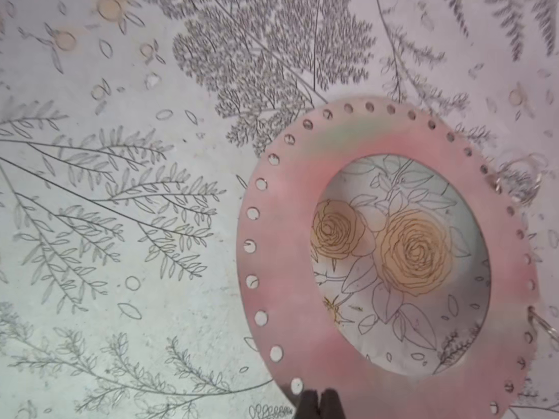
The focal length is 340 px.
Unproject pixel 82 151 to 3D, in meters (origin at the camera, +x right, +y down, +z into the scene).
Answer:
(-0.087, -0.024, 0.166)

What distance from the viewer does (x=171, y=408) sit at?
0.510ft

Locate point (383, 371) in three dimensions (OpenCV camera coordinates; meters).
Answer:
(0.049, 0.070, 0.152)

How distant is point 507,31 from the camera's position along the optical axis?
0.549ft

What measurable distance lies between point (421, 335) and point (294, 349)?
6.2cm

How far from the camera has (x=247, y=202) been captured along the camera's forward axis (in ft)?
0.520

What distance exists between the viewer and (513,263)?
0.511ft

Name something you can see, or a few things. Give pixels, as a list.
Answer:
- keyring (276, 259)

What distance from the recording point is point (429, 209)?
0.160m

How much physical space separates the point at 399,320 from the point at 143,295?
0.388 ft

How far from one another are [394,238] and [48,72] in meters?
0.174

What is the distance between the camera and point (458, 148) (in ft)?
0.528

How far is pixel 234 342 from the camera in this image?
0.157 metres

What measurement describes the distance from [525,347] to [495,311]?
0.87 inches

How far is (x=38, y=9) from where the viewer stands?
17.1 centimetres
